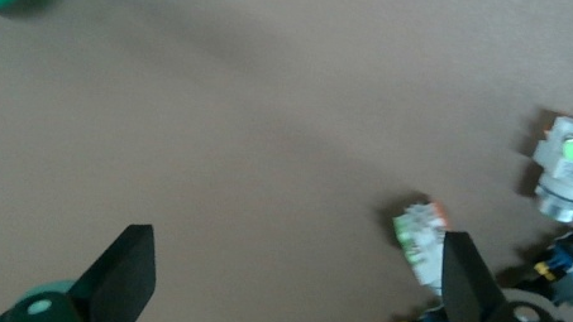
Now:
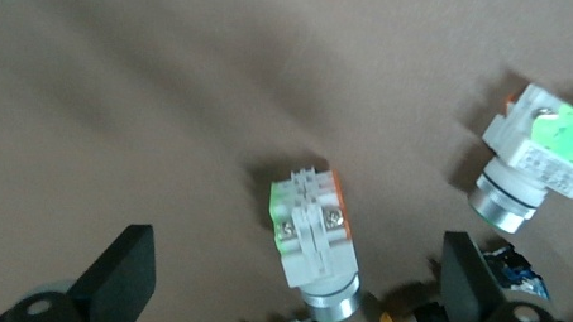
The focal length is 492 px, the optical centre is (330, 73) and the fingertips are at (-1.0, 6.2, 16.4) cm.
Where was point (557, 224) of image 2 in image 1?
out of view
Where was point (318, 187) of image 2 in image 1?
[427, 215]
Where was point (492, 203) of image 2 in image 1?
[549, 204]
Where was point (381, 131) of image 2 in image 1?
[461, 168]
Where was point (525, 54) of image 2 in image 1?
[550, 96]
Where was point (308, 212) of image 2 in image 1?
[424, 234]
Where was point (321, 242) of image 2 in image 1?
[437, 252]
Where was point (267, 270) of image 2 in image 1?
[403, 277]
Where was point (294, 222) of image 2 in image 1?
[416, 242]
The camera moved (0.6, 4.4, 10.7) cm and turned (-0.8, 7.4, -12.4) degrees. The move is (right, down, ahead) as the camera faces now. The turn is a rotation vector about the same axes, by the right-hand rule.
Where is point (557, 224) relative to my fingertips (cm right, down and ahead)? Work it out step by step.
In image 1: out of view, so can't triangulate
Estimated depth: about 24.7 cm
Right of the camera = (x - centre x) * depth / focal length = (557 - 330) * 24.7 / 492 = 11.4 cm
Down from the camera = (y - centre y) * depth / focal length = (224 - 73) * 24.7 / 492 = 7.6 cm
Offset = (right, down, depth) - fingertips = (11.4, 7.6, 24.7) - (-1.0, 6.2, 16.4) = (12.4, 1.4, 8.3) cm
Is that point where the fingertips would close? no
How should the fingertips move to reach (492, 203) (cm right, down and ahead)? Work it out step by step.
In image 1: (549, 204)
Lens distortion: small
With the camera's turn undone = (549, 204) rotated by (0.8, -7.4, 12.4) degrees = (446, 226)
Disparity in x = 446 - 492 = -46 px
Pixels from centre = 446 - 330 = 116 px
Depth = (focal length * move right - pixels from centre * move ahead) / disparity = (492 * 0.6 - 116 * 10.7) / (-46) = (295.2 - 1241.2) / (-46) = -946 / (-46) = 20.6 cm
Right of the camera = (x - centre x) * depth / focal length = (492 - 330) * 20.6 / 492 = 6.8 cm
Down from the camera = (y - centre y) * depth / focal length = (203 - 73) * 20.6 / 492 = 5.4 cm
Offset = (right, down, depth) - fingertips = (6.8, 5.4, 20.6) - (-1.0, 6.2, 16.4) = (7.8, -0.8, 4.2) cm
Is that point where the fingertips would close? no
